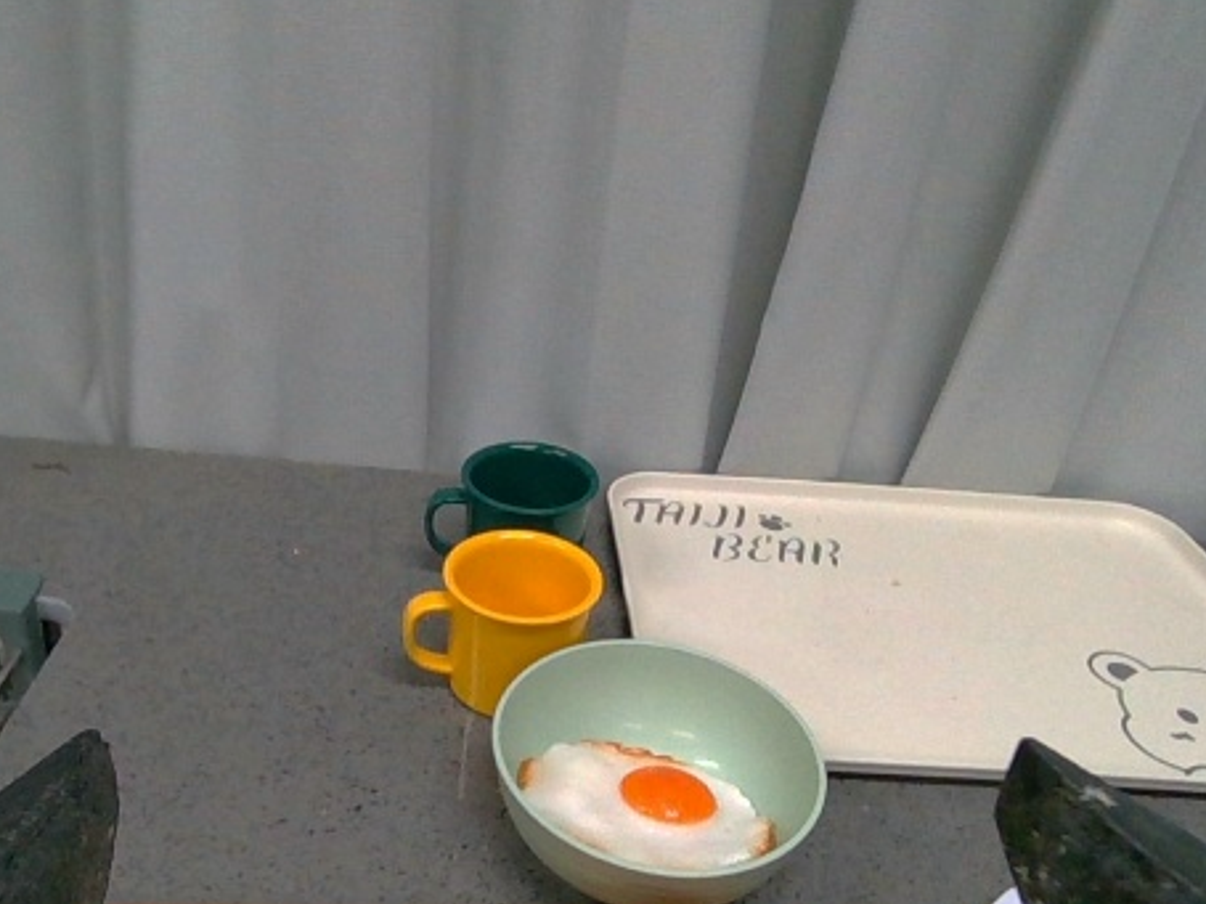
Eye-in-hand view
the dark green mug @ (515,483) distance to camera: 61.5 cm
true width of the yellow mug @ (520,595): 9.0 cm
the yellow mug @ (520,595) observed depth: 53.9 cm
